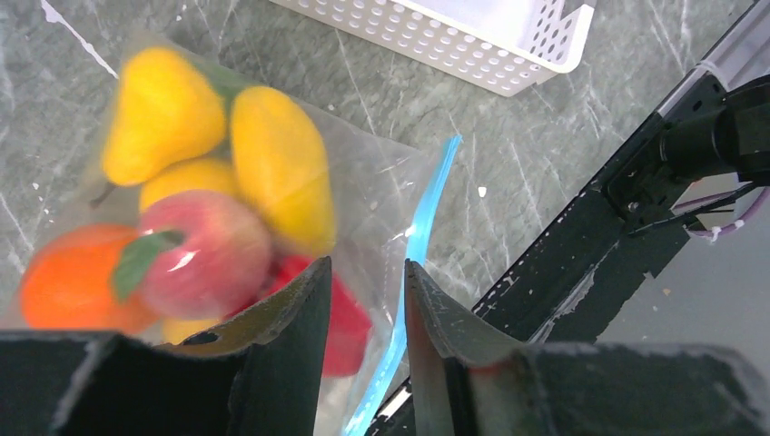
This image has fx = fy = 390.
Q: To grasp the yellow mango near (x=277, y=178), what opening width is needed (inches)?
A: 2.3 in
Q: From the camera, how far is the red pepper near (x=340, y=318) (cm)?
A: 24.3 cm
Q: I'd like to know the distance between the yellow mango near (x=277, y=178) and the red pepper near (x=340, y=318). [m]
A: 0.094 m
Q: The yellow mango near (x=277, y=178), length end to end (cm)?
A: 10.9 cm
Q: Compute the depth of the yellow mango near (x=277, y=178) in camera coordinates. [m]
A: 0.236 m
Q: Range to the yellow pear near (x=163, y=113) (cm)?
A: 22.2 cm
